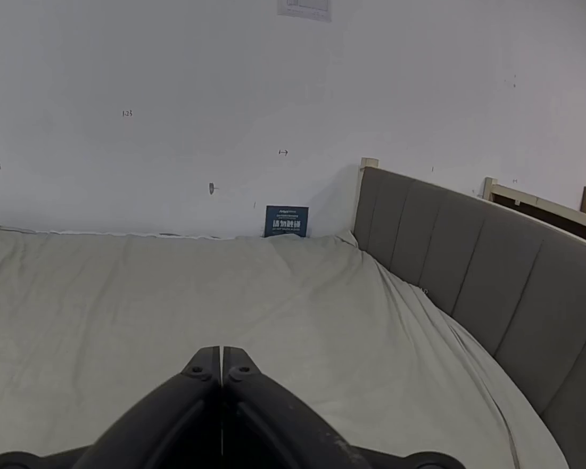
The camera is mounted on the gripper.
Which is farther from the spot the photo was taken from, point [83, 444] or point [92, 263]? Return JSON.

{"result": "point [92, 263]"}

Can you see whether point [373, 198] or point [452, 252] is farther from the camera? Return JSON.

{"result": "point [373, 198]"}

closer to camera: point [0, 352] or point [165, 149]? Return JSON.

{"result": "point [0, 352]"}

What distance separates point [83, 444] from point [136, 353] (centimeters)? Return JSON.

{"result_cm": 20.4}

Taking depth into account, what's the distance between point [165, 149] and point [0, 352] (centimeters)? Return JSON.

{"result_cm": 87.8}

Along the viewing direction, how far away is point [136, 353] (centimeters)? Return JSON.

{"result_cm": 46.0}

